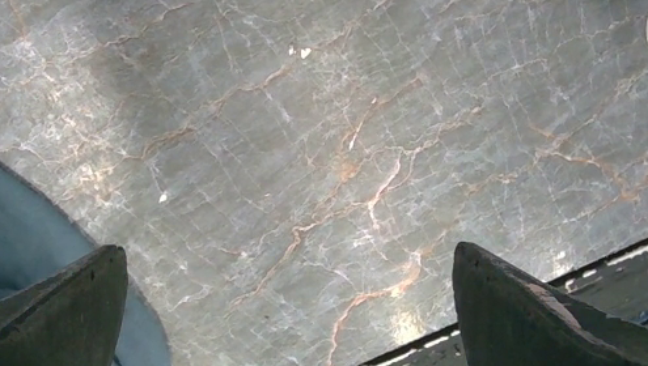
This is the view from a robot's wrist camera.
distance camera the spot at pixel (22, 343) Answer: roughly 89 mm
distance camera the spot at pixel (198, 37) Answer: roughly 288 mm
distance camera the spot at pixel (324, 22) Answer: roughly 304 mm
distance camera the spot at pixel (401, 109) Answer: roughly 333 mm
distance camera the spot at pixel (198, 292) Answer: roughly 332 mm
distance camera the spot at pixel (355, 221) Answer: roughly 348 mm
